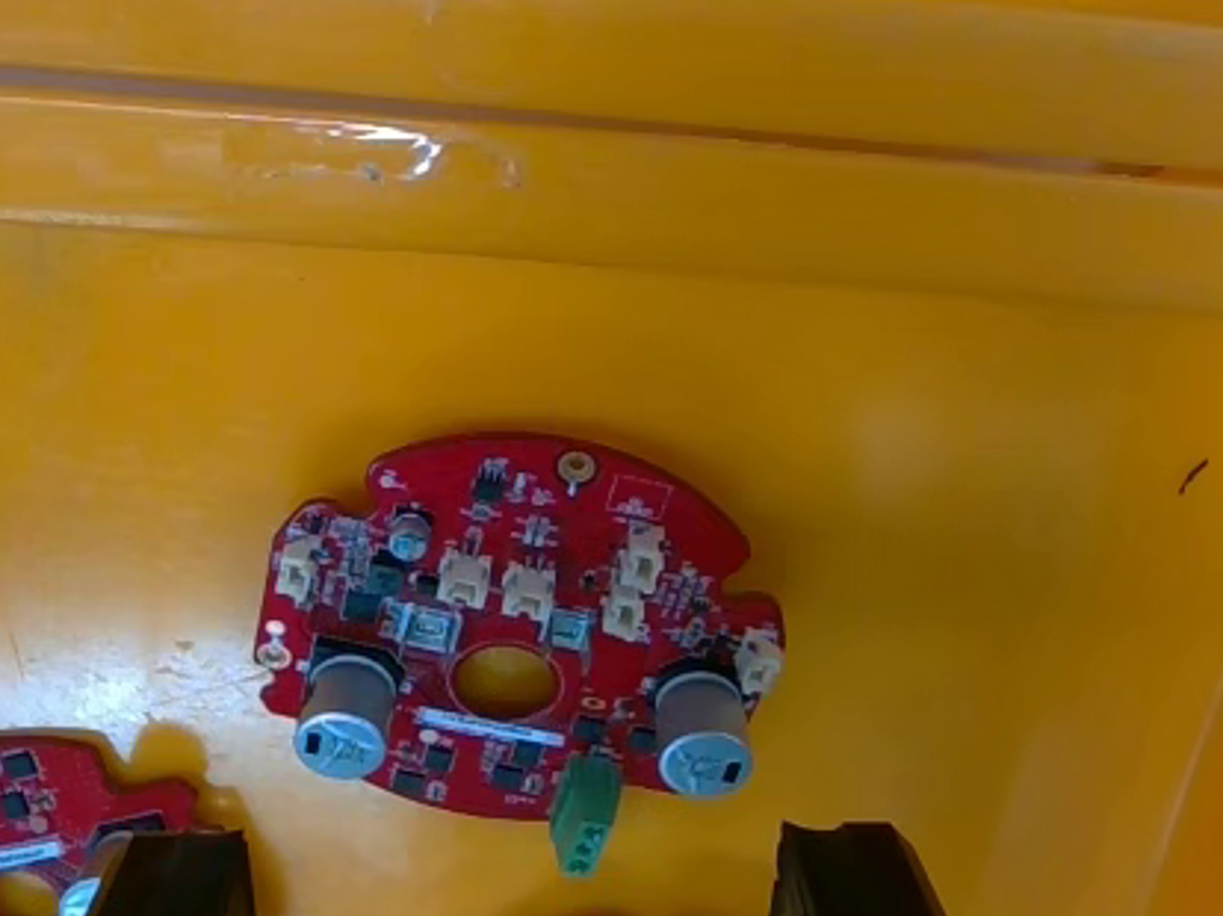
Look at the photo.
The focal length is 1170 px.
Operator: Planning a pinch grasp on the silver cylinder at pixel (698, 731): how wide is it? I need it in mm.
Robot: 15 mm
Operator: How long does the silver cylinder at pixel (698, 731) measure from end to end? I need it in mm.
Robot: 21 mm
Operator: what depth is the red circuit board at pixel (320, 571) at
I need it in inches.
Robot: 7.9 in
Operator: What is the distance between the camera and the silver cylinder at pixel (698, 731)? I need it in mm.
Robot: 196 mm
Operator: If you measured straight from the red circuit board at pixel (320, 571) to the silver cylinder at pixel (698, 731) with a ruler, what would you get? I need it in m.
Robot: 0.070 m
